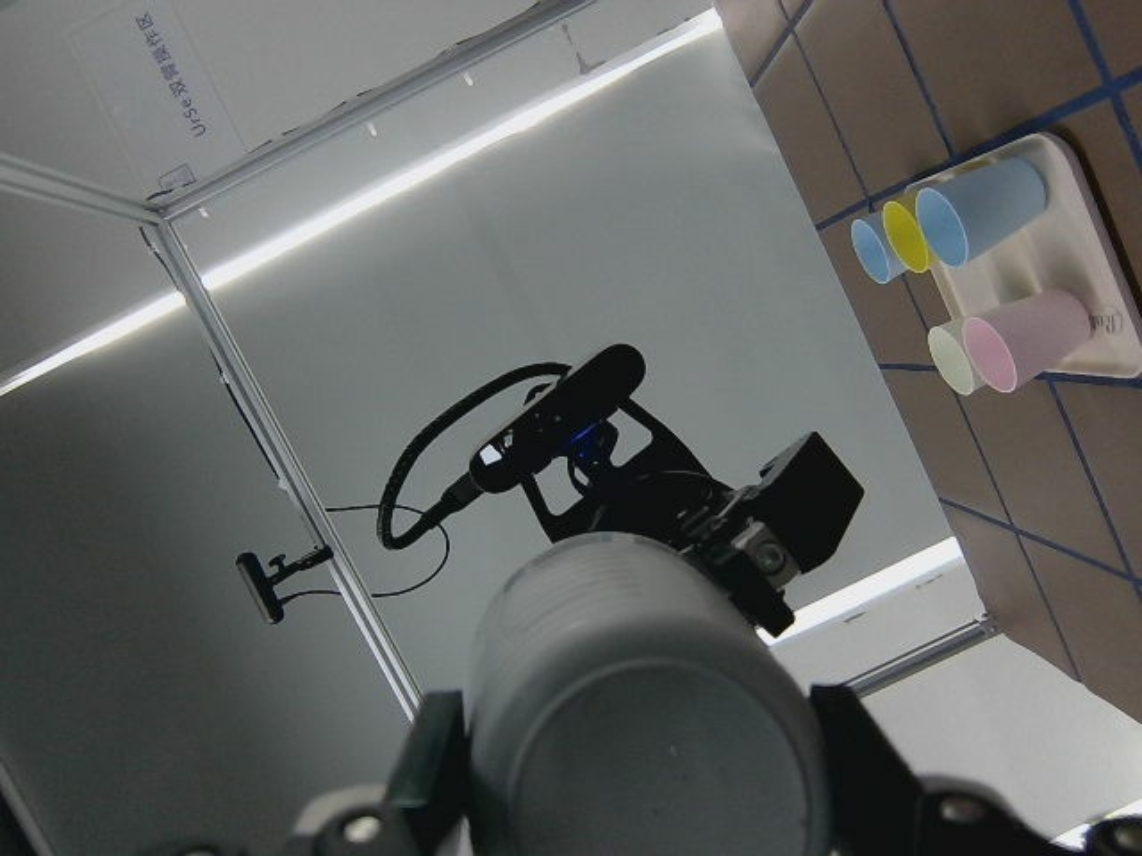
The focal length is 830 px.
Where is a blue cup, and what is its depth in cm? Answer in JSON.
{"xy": [969, 213], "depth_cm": 69.9}
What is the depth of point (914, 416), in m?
1.272
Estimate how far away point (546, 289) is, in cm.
258.0
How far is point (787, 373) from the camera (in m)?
2.601
